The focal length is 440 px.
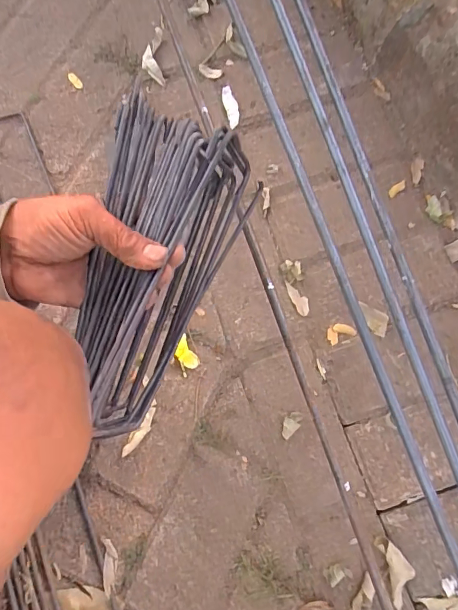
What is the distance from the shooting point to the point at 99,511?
0.490m

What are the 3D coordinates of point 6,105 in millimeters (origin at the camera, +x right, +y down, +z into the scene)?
(-300, -266, 604)

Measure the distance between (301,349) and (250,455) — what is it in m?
0.149

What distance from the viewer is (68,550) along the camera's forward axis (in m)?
0.476

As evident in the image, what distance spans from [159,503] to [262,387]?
0.186 m

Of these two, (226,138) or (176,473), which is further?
(176,473)

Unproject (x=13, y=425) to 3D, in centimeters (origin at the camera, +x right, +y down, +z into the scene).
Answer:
(-6.7, 3.8, 13.2)

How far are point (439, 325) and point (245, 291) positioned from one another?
0.254 meters

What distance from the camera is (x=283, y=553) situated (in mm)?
495

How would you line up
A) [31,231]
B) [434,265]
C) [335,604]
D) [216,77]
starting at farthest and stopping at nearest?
[216,77]
[434,265]
[335,604]
[31,231]

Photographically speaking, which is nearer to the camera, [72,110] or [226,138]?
[226,138]

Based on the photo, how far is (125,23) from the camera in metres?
0.671

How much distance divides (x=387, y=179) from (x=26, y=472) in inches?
24.25

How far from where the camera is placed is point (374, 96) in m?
0.667

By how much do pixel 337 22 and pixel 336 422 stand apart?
0.582 metres

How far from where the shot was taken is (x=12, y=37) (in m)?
0.628

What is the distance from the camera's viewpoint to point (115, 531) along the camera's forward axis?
1.595 ft

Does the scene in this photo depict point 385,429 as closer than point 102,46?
Yes

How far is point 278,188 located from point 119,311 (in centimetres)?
35.9

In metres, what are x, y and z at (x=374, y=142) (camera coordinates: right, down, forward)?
(0.199, -0.222, 0.650)

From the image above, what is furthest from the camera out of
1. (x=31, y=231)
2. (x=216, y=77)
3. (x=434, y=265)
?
(x=216, y=77)

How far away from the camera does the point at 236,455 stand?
52.2 centimetres

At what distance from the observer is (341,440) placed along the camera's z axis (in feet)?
1.772
